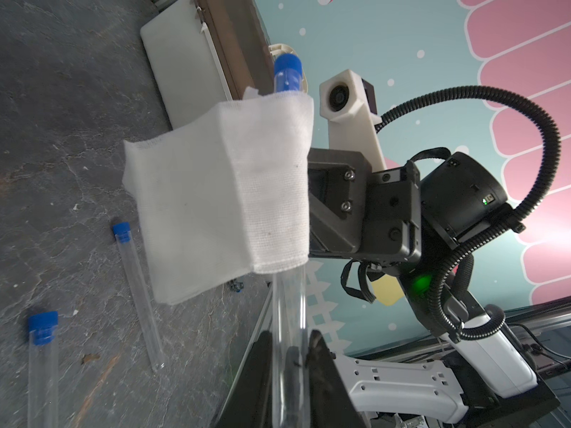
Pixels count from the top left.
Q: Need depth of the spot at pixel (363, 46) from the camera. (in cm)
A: 53.6 cm.
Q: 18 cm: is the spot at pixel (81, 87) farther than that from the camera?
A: Yes.
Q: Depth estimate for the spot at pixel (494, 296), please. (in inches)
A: 23.8 in.
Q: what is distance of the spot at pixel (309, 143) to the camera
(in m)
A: 0.089 m.
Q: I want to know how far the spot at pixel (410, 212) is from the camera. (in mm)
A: 153 mm.
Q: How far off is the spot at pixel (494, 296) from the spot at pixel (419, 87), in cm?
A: 52.0 cm.
